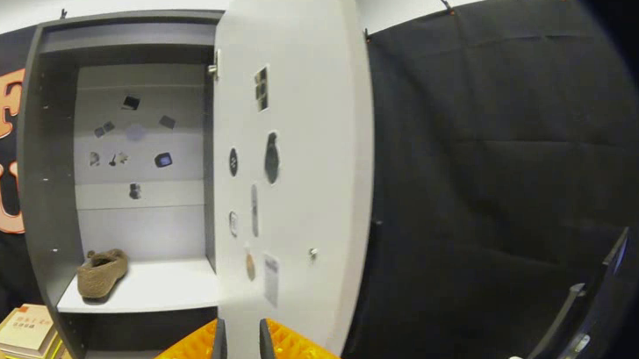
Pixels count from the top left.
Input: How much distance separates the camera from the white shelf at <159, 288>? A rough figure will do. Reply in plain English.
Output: The depth is 464 millimeters.
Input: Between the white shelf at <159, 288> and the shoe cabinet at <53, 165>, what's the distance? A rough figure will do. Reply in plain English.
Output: I'd say 361 millimeters.
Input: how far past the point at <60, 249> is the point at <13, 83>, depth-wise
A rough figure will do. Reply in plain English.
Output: 92 millimeters more distance.
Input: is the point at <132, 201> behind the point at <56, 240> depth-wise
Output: Yes
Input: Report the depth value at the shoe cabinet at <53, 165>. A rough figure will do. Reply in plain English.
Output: 376 millimeters, roughly.
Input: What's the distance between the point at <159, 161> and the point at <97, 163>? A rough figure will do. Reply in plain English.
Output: Somewhere around 162 millimeters.
